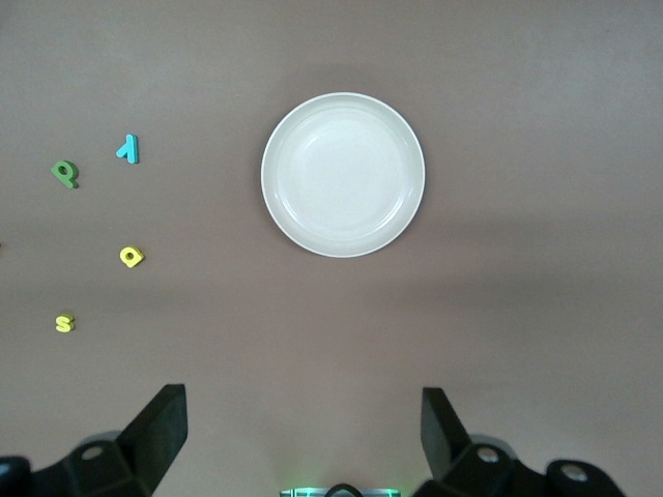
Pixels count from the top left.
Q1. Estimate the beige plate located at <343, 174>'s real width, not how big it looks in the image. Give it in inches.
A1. Around 7.9 inches across.

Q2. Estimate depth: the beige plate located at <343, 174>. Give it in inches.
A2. Roughly 19.9 inches from the viewpoint.

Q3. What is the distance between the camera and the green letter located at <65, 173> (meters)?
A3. It's roughly 0.509 meters from the lens.

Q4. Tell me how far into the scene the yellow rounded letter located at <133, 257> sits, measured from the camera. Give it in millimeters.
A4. Maybe 539 millimeters.

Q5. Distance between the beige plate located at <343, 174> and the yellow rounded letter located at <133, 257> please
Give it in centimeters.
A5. Looks like 30.4 centimeters.

